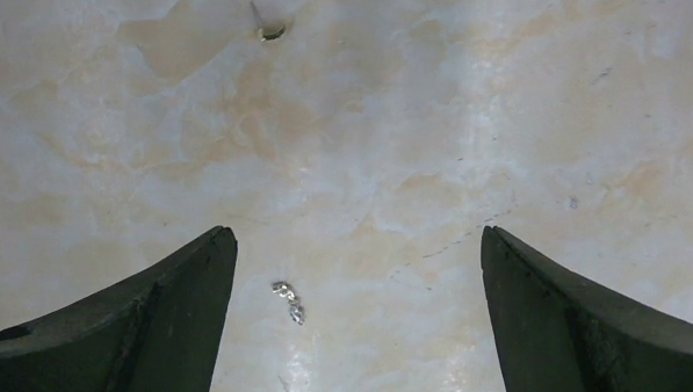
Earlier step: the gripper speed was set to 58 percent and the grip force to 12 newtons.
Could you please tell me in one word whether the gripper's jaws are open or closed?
Open
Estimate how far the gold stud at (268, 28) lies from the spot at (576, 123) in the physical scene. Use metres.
around 0.148 m
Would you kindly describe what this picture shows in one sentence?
Two dark gripper fingers reach over a glossy, cream-and-tan marbled surface on which lie a small pin-like item with a gold-coloured head and a small shiny silvery piece.
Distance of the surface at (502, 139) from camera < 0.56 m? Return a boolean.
true
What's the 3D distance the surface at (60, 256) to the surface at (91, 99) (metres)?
around 0.078 m
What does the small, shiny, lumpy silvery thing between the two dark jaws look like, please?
A small crumpled metallic piece
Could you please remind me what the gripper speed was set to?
58 percent
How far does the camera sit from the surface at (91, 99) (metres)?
around 0.207 m
